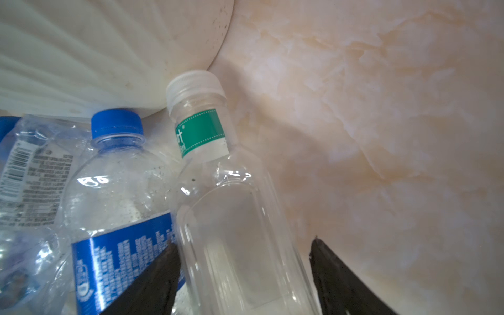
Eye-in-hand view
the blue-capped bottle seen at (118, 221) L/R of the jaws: left
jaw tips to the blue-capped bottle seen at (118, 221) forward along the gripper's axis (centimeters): 0.6
